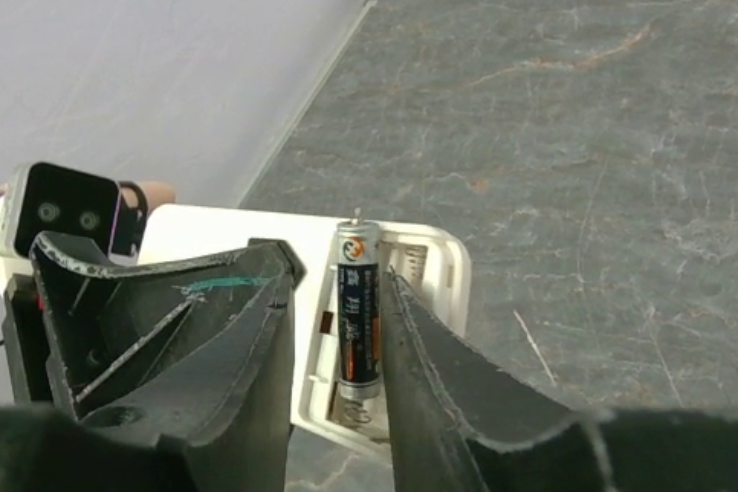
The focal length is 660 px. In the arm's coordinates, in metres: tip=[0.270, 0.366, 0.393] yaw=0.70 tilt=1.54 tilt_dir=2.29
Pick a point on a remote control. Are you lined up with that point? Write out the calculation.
Remote control: at (436, 265)
Where the gripper would land if it went straight down: (351, 303)
Offset right in the picture ≈ 0.021 m
Offset up in the picture ≈ 0.005 m
Picture right, in the arm's axes = (cos(yaw), sin(yaw)) = (cos(0.70), sin(0.70)) = (0.765, 0.644)
Picture up, in the arm's axes = (-sin(yaw), cos(yaw)) = (-0.644, 0.765)
Move = offset right * picture right + offset up * picture up = 0.021 * (0.765, 0.644) + 0.005 * (-0.644, 0.765) = (0.013, 0.017) m
Goal = tip + move = (0.270, 0.366) + (0.013, 0.017) = (0.283, 0.383) m
Distance to move = sqrt(0.013^2 + 0.017^2) = 0.021 m
Lined up (within 0.02 m)? 0.021 >= 0.02, so no
